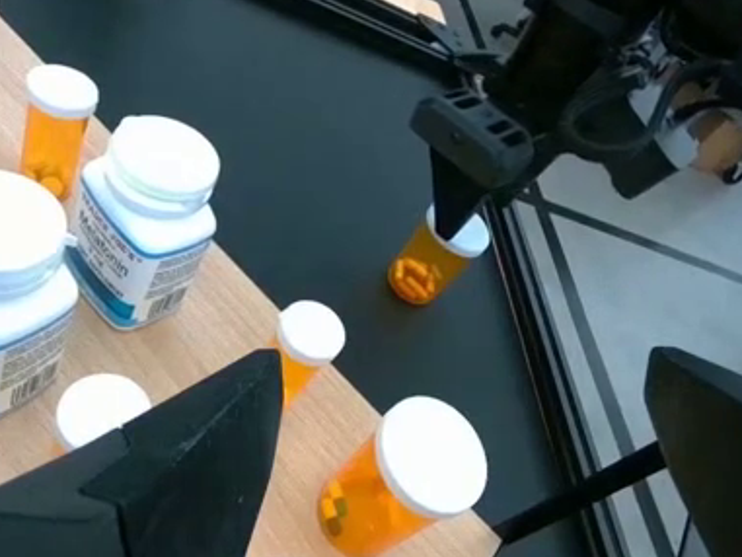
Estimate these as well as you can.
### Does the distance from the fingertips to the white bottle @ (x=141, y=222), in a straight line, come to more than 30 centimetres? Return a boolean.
False

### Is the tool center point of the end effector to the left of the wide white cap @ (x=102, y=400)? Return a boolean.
False

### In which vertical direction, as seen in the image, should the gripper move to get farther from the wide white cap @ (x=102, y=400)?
up

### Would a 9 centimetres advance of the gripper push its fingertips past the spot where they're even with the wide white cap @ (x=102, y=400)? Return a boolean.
True

